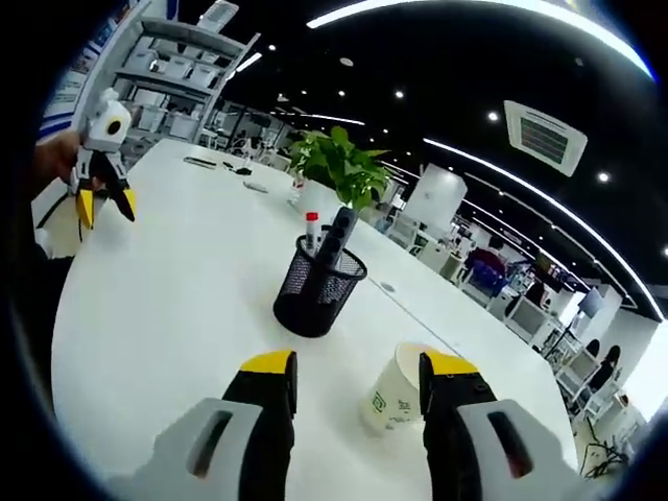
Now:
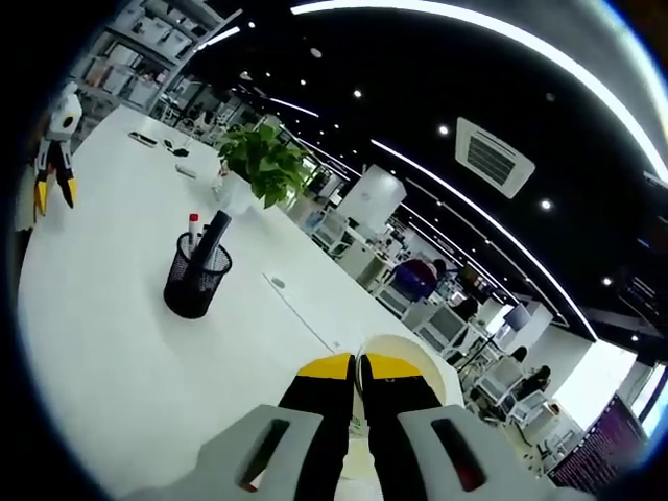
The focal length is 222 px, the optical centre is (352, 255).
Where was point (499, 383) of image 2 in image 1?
[576, 376]
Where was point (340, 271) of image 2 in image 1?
[432, 272]
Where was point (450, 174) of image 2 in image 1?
[507, 161]
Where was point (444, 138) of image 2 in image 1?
[495, 125]
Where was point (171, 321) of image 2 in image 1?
[293, 341]
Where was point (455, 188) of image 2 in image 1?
[515, 175]
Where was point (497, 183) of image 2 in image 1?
[555, 162]
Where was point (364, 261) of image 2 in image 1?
[440, 262]
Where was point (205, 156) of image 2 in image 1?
[268, 173]
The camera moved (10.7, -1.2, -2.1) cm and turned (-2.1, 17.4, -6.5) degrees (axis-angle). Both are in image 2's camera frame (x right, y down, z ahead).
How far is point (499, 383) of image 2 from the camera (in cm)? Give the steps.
Match in image 1: (576, 376)
Lens distortion: too large to triangulate
Depth ≈ 203.6 cm
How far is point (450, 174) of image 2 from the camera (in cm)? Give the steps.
Match in image 1: (507, 161)
Lens distortion: too large to triangulate
Depth ≈ 353.3 cm
